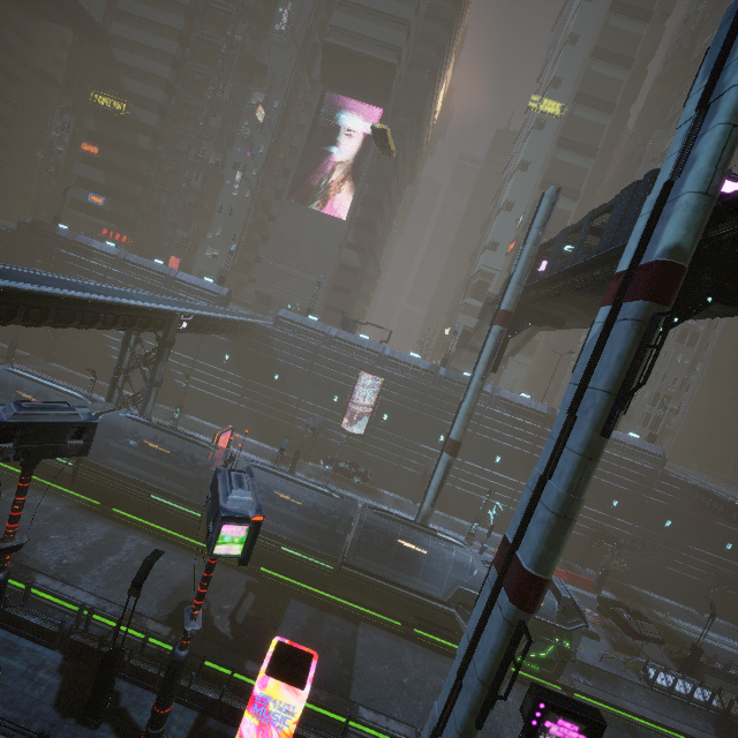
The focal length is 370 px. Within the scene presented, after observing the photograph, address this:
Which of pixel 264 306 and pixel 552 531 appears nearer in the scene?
pixel 552 531

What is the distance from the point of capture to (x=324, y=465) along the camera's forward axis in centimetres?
3650

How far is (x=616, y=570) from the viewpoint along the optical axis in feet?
123

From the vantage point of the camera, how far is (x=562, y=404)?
11.7 metres

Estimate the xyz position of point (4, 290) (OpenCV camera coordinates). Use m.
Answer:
(-13.61, -2.95, 13.76)

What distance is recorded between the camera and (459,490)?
37.9m

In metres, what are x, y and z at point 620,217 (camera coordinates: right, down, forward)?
(10.24, -6.16, 14.99)

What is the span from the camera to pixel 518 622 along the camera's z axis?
407 inches

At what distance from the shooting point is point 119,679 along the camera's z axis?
44.1 feet

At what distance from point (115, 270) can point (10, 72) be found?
42.0 meters

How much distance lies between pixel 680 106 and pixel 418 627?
246 ft

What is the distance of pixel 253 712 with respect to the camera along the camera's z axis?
1327cm

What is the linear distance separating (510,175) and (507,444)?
45097 millimetres

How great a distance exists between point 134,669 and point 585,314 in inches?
1048

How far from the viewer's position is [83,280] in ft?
69.7

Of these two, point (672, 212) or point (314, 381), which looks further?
point (314, 381)

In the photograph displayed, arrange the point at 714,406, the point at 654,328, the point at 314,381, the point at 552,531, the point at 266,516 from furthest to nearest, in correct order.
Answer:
the point at 714,406 → the point at 314,381 → the point at 266,516 → the point at 552,531 → the point at 654,328

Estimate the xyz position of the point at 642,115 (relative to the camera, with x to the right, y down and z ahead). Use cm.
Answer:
(5075, -4690, 6838)

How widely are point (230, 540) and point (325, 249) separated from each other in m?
43.5

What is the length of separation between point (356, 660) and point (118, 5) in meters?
73.5

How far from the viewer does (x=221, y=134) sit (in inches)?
1959

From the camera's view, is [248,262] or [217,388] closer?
[217,388]

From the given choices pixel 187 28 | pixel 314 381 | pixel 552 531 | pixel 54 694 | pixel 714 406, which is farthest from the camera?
pixel 714 406
